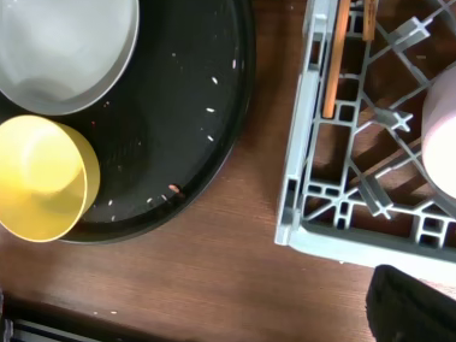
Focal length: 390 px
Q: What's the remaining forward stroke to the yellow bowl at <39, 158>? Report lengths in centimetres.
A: Roughly 29 cm.
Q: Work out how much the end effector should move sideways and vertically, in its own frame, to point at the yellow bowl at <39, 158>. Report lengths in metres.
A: To center the yellow bowl at <39, 158> on the tool axis, the gripper moves 0.15 m left and 0.12 m down.
